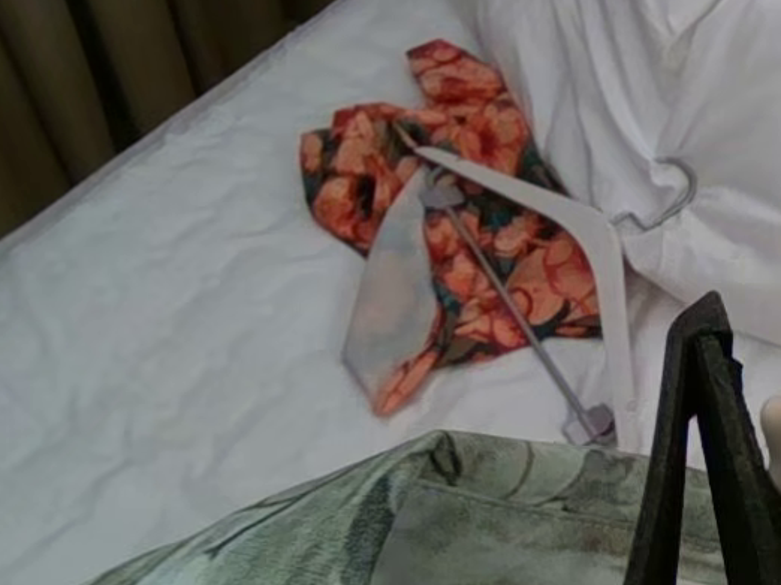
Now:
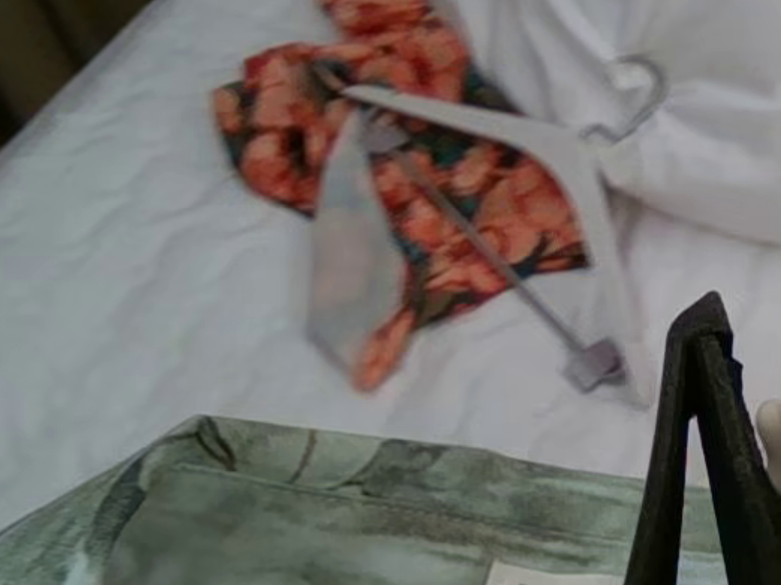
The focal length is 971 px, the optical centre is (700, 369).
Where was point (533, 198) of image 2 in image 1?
[563, 269]
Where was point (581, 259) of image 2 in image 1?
[595, 330]
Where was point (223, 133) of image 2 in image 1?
[304, 172]
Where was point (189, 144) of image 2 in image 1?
[273, 176]
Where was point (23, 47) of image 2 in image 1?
[157, 72]
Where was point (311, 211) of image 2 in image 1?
[366, 250]
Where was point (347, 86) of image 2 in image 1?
[420, 146]
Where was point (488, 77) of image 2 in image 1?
[543, 156]
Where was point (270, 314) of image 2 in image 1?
[312, 335]
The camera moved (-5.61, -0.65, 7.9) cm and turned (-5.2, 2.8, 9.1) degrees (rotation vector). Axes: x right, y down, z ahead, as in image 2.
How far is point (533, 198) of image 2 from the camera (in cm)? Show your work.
Match in image 1: (563, 269)
Lens distortion: small
Without the rotation = (563, 269) rotated by (5.2, -2.8, -9.1) degrees = (491, 205)
Parallax in x = 491 - 533 = -42 px
Pixels from centre = 491 - 700 = -209 px
Depth = (focal length × move right - pixels from centre × move ahead) / parallax = (971 × (-5.61) - (-209) × 7.9) / (-42) = (-5447.31 - (-1651.1)) / (-42) = -3796.21 / (-42) = 90.4 cm
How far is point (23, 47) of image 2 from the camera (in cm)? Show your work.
Match in image 1: (157, 72)
Lens distortion: too large to triangulate
Estimated depth ≈ 149.2 cm
